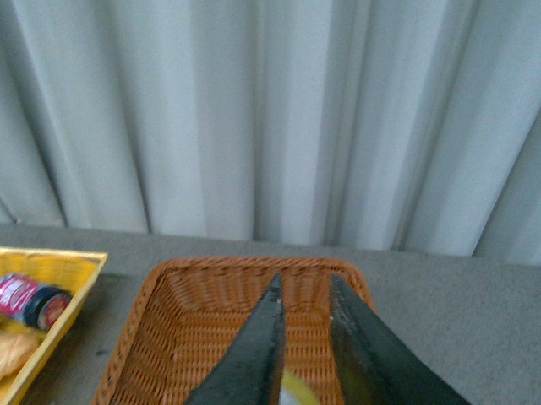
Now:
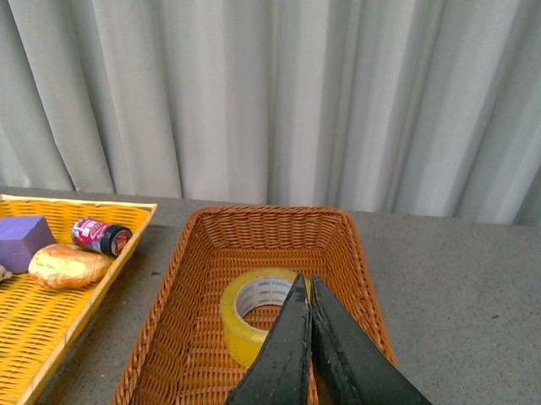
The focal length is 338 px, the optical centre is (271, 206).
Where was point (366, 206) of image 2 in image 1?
[375, 242]
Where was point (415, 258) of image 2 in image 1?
[441, 320]
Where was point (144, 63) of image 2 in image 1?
[88, 68]
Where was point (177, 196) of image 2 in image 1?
[143, 230]
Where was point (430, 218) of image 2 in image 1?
[452, 258]
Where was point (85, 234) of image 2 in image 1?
[5, 301]
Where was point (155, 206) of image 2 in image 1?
[105, 256]
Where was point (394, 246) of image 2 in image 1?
[413, 302]
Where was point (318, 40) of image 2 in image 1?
[319, 38]
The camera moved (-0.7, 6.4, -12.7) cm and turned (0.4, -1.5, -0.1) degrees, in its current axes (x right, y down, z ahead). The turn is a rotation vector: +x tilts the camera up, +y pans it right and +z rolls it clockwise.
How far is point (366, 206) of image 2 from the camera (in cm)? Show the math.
Same point in image 1: (375, 242)
Lens distortion: small
With the camera's turn undone = (375, 242) rotated by (-0.4, 1.5, 0.1) degrees = (385, 245)
Disparity in y = 245 − 206 = 39 px
Pixels from centre = 245 − 206 = 39 px
Depth = (focal length × move down − pixels from centre × move ahead) / disparity = (338 × 6.4 − 39 × (-12.7)) / 39 = (2163.2 − (-495.3)) / 39 = 2658.5 / 39 = 68.2 cm
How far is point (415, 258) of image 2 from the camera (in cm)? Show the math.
Same point in image 1: (441, 320)
Lens distortion: small
With the camera's turn undone = (441, 320) rotated by (-0.4, 1.5, 0.1) degrees = (452, 325)
Disparity in y = 325 − 258 = 67 px
Pixels from centre = 325 − 206 = 119 px
Depth = (focal length × move down − pixels from centre × move ahead) / disparity = (338 × 6.4 − 119 × (-12.7)) / 67 = (2163.2 − (-1511.3)) / 67 = 3674.5 / 67 = 54.8 cm
